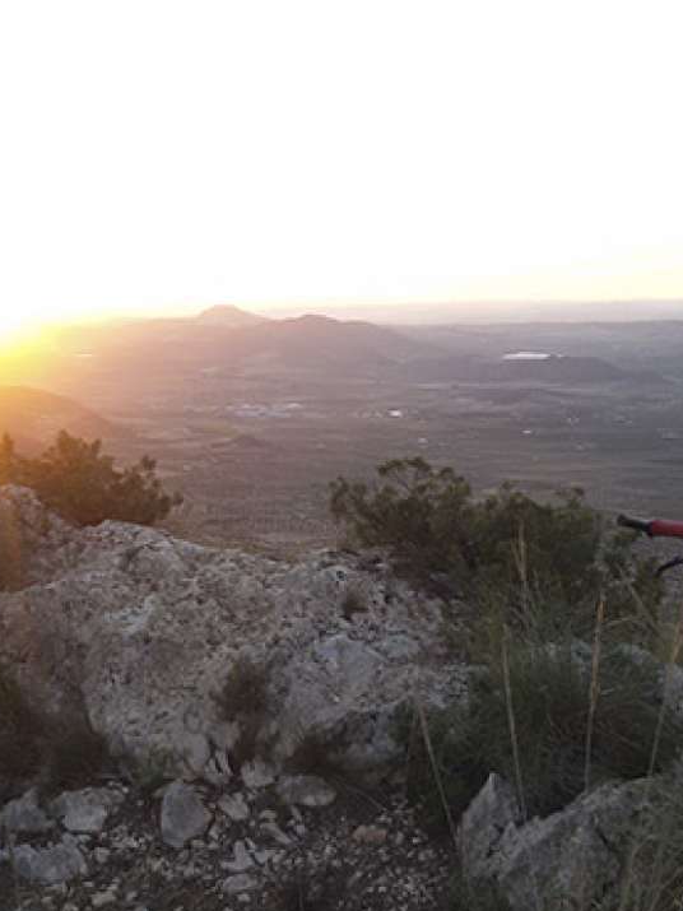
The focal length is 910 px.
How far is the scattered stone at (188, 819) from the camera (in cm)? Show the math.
Opposite edges: (178, 780), (178, 848)
Actual size ≈ 32.4 cm
Apparent size = 848 − 780 = 68 px
Distance = focal length × actual size / apparent size = 910 × 32.4 / 68 = 433.6 cm
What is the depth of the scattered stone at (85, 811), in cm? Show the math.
Opposite edges: (54, 800), (124, 800)
Actual size ≈ 34.4 cm
Apparent size = 124 − 54 = 70 px
Distance = focal length × actual size / apparent size = 910 × 34.4 / 70 = 447.2 cm
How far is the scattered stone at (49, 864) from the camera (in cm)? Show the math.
Opposite edges: (13, 868), (84, 857)
Actual size ≈ 32.4 cm
Apparent size = √((84 − 13)² + (868 − 857)²) = 72 px
Distance = focal length × actual size / apparent size = 910 × 32.4 / 72 = 409.5 cm
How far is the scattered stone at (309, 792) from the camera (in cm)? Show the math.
Opposite edges: (276, 787), (336, 795)
Actual size ≈ 29.7 cm
Apparent size = √((336 − 276)² + (795 − 787)²) = 61 px
Distance = focal length × actual size / apparent size = 910 × 29.7 / 61 = 443.1 cm
